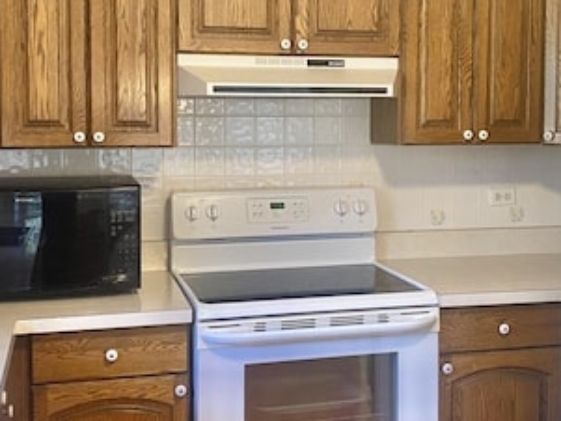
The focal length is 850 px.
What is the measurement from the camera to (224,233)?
2.92 metres

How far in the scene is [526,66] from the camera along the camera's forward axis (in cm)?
289

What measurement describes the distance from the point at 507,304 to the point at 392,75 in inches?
32.5

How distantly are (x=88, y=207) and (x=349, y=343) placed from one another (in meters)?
0.87

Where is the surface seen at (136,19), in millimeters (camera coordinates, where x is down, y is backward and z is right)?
(-588, -2607, -440)

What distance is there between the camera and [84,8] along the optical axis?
8.43 feet

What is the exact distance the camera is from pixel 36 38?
255 cm

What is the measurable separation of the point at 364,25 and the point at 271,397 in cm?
122

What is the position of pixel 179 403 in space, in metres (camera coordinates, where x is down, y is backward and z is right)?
(0.55, -2.49, -0.29)

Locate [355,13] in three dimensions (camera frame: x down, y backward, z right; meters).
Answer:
(-0.64, -2.75, 0.24)

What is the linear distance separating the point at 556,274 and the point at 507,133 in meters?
0.52

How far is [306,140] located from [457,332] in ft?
2.90

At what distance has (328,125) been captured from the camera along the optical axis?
3.10m

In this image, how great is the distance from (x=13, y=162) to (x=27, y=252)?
1.50 ft

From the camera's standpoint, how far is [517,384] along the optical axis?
8.99 ft

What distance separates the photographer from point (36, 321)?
236 centimetres

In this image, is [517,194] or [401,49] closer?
[401,49]

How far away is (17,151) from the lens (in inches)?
113

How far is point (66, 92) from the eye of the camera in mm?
2585

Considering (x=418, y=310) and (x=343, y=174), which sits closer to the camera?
(x=418, y=310)
